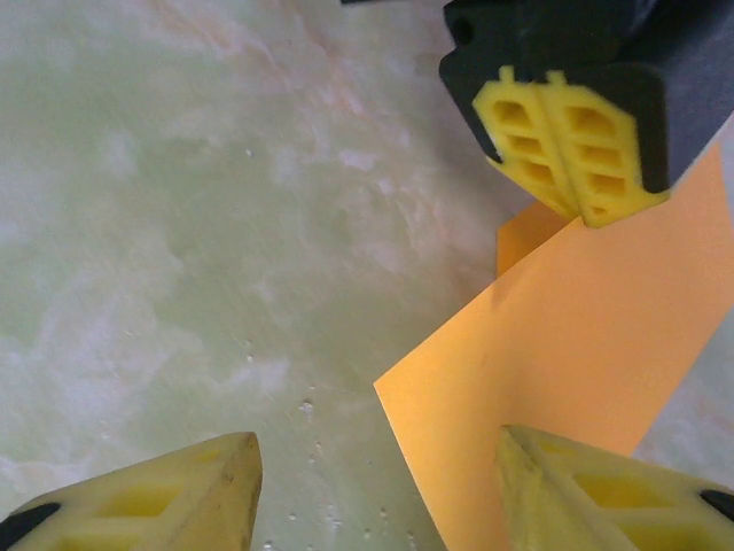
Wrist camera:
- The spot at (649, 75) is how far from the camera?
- 8 centimetres.
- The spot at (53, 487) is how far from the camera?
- 11 centimetres.
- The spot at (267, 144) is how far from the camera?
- 16 centimetres.
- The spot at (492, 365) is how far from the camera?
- 12 centimetres.
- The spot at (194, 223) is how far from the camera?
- 14 centimetres.
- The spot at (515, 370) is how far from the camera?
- 12 centimetres.
